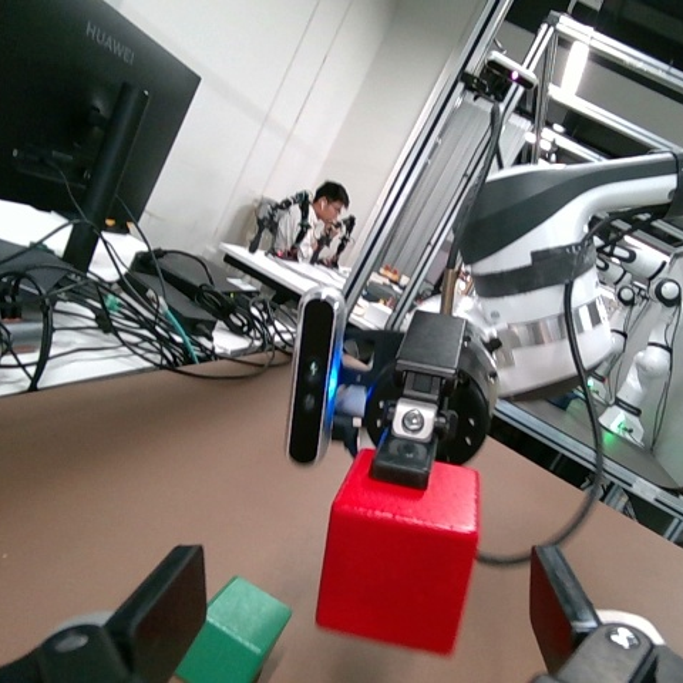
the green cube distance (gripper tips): 244 mm
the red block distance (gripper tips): 82 mm
